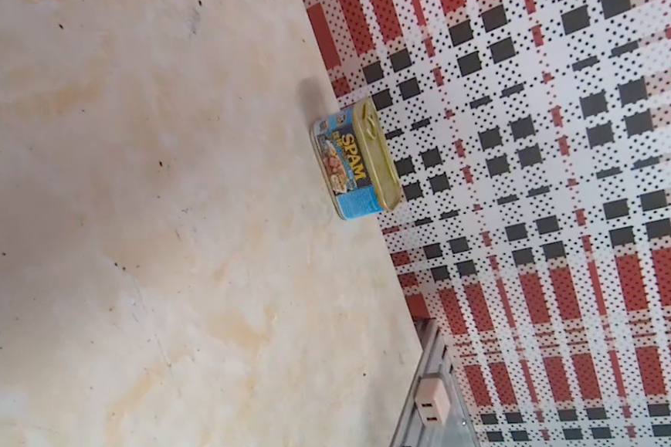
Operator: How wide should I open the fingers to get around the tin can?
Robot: 6.5 cm
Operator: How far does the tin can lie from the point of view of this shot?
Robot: 48.2 cm
